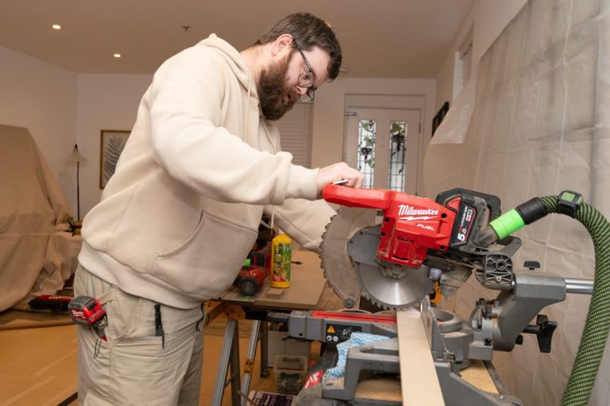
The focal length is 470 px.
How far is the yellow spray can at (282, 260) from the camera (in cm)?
222.3
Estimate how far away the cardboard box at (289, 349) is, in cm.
309.8
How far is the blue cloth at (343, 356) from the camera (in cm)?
96.9
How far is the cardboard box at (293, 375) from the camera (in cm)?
282.4
